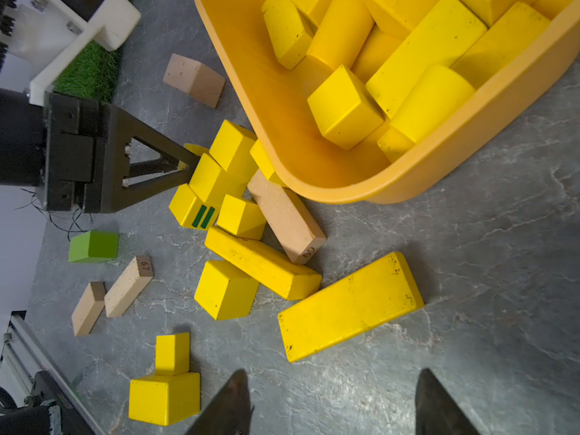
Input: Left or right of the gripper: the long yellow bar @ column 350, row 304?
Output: Right
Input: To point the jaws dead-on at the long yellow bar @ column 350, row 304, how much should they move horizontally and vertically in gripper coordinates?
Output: Right: 1.1 cm and down: 3.0 cm
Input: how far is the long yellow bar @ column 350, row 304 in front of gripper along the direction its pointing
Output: About 7.0 cm
